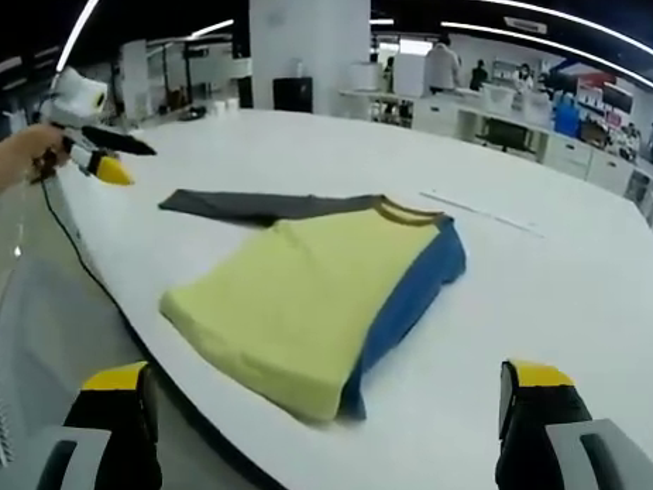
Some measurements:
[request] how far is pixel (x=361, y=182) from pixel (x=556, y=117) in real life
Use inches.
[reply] 87.1 in
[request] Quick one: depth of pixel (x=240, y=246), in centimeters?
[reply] 46.2 cm
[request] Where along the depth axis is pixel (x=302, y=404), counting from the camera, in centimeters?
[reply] 23.5 cm
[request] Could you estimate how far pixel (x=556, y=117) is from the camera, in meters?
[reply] 1.694 m
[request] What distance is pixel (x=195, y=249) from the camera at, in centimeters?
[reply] 45.4 cm
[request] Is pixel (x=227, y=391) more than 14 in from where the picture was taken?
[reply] no
